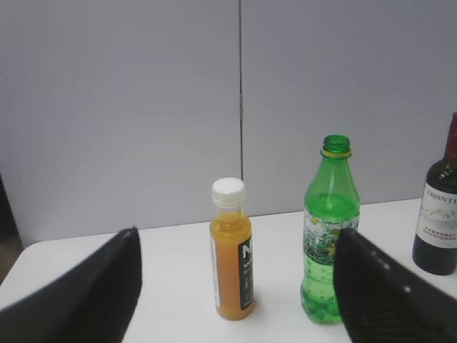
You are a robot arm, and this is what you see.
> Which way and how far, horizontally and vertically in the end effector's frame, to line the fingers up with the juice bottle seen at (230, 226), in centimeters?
left: 0.3 / down: 12.7
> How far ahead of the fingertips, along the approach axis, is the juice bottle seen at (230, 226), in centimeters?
22.9
